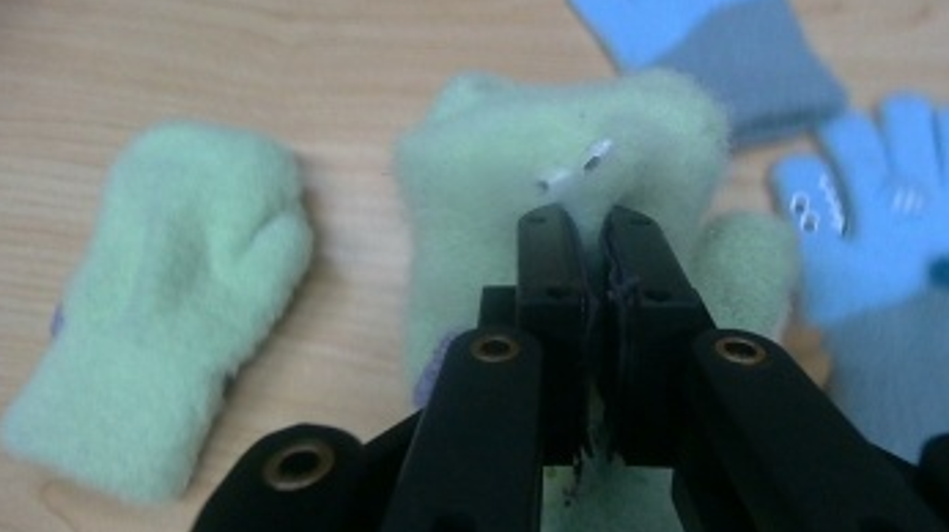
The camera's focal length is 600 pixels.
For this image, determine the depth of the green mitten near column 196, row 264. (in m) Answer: About 0.180 m.
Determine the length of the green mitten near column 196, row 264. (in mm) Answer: About 110 mm.
